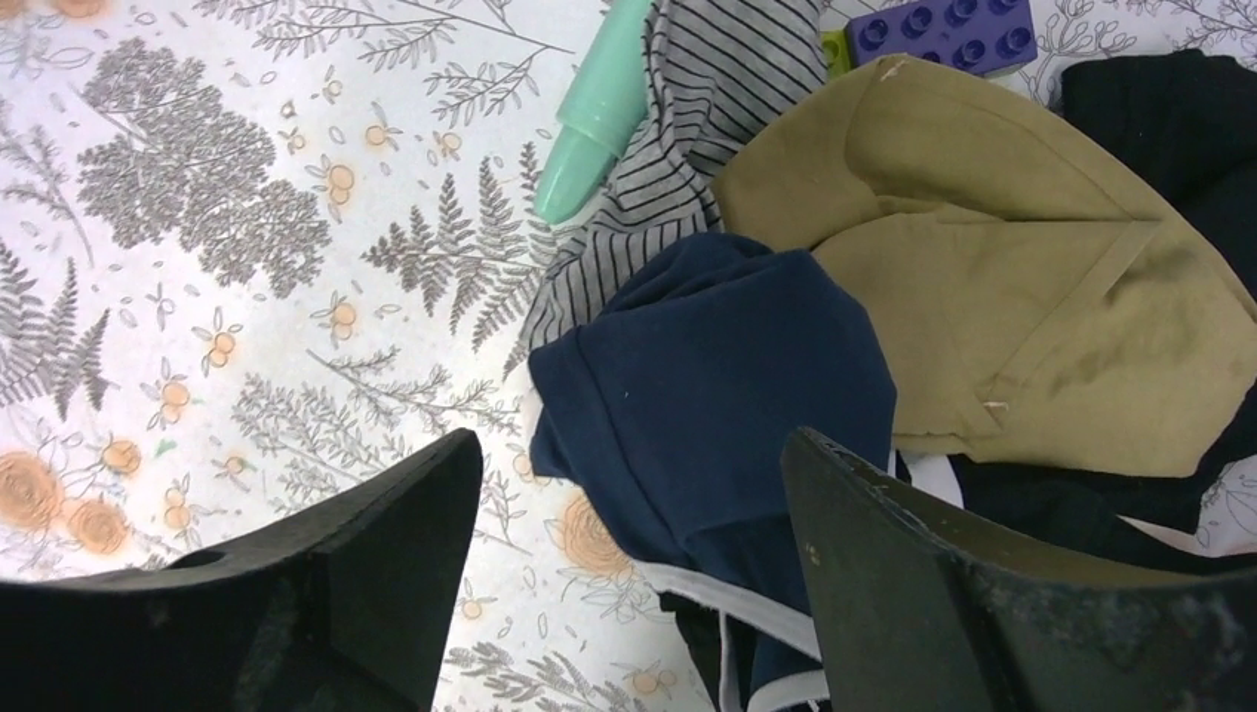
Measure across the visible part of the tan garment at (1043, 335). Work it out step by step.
Real size ≈ 20.3 cm
Edge pixels: (808, 100), (1183, 475)
Apparent size = √((1183 − 808)² + (475 − 100)²) = 530 px
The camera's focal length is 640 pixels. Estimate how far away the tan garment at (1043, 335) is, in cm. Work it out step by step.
Depth = focal length × real size ÷ apparent size = 640 × 20.3 ÷ 530 = 24.5 cm
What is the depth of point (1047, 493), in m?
0.226
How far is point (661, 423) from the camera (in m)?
0.194
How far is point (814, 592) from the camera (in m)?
0.128
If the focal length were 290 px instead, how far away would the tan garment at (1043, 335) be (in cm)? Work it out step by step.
Depth = focal length × real size ÷ apparent size = 290 × 20.3 ÷ 530 = 11.1 cm
